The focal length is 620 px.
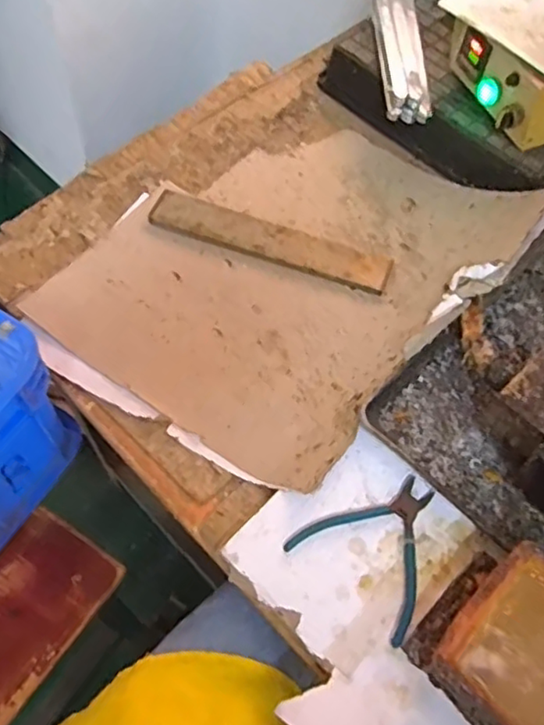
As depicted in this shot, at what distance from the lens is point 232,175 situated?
0.85m

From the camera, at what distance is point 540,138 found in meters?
0.79

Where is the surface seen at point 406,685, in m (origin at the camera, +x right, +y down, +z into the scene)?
(0.113, 0.271, 0.509)

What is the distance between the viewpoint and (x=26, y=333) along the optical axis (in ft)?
1.94

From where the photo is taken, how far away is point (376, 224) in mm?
821

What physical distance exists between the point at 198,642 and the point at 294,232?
0.49 m

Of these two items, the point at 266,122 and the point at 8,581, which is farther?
the point at 266,122

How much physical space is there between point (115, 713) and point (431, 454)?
376 mm

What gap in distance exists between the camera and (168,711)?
514mm

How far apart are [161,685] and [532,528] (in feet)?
1.22

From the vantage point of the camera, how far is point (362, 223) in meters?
0.82

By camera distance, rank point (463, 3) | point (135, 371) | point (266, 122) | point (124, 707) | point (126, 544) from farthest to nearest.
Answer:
point (126, 544) > point (266, 122) > point (463, 3) > point (135, 371) > point (124, 707)

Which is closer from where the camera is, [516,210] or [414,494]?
[414,494]

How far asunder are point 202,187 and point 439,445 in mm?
471

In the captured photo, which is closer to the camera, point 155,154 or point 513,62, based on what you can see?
point 513,62

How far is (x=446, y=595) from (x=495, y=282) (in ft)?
1.08

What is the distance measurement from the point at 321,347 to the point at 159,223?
0.26 m

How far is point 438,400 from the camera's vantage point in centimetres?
65.8

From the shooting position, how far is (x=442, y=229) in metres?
0.80

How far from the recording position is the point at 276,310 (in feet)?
2.46

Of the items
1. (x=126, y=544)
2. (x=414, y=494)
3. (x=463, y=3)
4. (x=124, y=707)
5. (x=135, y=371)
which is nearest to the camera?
(x=124, y=707)

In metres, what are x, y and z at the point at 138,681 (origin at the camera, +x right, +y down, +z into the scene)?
(-0.118, 0.283, 0.538)

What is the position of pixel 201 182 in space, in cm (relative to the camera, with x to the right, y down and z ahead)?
(-9.5, -24.2, 85.6)
